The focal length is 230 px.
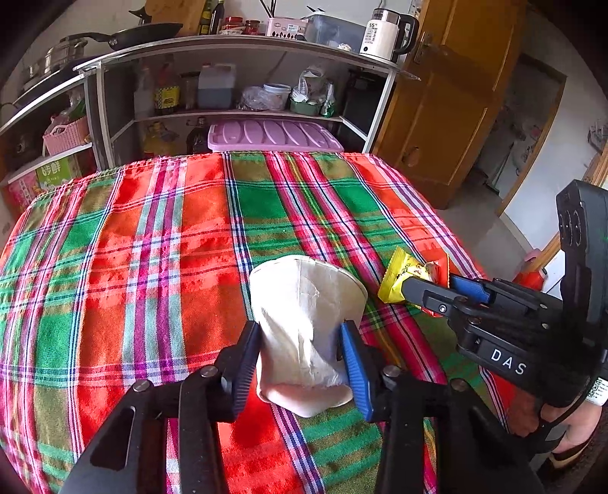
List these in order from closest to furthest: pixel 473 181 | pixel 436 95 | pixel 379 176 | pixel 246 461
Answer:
1. pixel 246 461
2. pixel 379 176
3. pixel 436 95
4. pixel 473 181

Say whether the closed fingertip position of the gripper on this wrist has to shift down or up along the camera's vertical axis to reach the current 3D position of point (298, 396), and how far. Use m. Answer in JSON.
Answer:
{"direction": "down", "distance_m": 0.028}

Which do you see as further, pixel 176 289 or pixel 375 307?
pixel 375 307

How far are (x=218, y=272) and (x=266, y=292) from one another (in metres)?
0.046

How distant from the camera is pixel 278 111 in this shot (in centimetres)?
88.3

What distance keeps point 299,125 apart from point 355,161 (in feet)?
2.775

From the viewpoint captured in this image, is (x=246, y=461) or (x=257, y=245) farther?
(x=257, y=245)

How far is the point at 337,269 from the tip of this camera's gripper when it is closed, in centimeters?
4.1

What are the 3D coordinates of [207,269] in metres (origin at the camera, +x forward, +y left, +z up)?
(0.153, 0.066, -0.003)

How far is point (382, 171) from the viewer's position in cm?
30.8

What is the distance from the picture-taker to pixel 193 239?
6.57 inches

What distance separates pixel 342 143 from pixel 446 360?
1.164m

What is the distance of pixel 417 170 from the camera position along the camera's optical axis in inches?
43.85

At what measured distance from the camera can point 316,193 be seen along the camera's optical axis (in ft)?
0.804

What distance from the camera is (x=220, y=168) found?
0.738 feet

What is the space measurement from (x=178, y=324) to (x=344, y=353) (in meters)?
0.097

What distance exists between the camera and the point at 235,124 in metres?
0.859

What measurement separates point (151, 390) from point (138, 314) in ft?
0.264

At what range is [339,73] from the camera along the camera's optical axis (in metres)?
0.880

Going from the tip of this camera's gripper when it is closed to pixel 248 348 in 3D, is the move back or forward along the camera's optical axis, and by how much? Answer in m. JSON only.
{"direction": "back", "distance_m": 0.036}

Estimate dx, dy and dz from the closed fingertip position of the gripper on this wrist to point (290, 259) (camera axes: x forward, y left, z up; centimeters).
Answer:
(0.9, 0.7, 3.8)

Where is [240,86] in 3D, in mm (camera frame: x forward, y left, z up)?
(816, 280, 824)

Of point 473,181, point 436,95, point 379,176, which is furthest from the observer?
point 473,181

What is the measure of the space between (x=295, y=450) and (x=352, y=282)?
10.6 centimetres

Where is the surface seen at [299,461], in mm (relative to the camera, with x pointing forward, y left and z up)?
(90, 1, -102)

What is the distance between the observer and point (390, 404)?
62 mm

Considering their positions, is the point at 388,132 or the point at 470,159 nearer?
the point at 388,132
